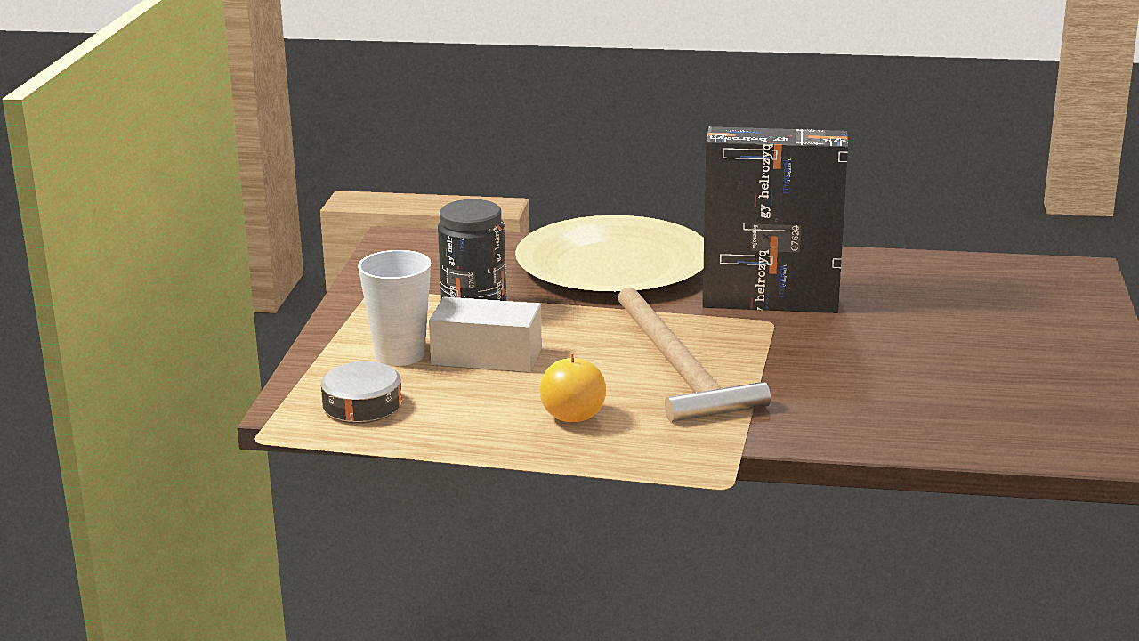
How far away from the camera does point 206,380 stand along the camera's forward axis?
2249mm

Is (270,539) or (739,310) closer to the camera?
(739,310)

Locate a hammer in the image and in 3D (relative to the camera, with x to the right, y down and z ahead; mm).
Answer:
(690, 370), at (132, 55, 1871)

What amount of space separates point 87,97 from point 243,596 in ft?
2.87

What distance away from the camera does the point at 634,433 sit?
1.79 m

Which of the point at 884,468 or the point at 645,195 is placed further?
the point at 645,195

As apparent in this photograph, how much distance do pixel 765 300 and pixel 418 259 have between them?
1.388 feet

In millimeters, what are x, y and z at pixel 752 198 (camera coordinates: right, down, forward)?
(213, -143, 2009)

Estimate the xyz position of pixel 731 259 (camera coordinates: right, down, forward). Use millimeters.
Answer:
(192, -72, 2045)

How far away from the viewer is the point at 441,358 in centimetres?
193.5

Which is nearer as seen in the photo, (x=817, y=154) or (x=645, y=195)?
(x=817, y=154)

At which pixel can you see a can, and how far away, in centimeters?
(361,392), 180.9 centimeters

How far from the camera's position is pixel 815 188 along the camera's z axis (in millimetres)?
1994

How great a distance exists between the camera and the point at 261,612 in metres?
2.53

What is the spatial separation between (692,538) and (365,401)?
5.348 feet

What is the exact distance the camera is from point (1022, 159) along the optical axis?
5.25 meters

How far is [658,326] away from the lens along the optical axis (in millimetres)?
1969

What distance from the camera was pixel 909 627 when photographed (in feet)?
10.04

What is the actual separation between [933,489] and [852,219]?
3157mm
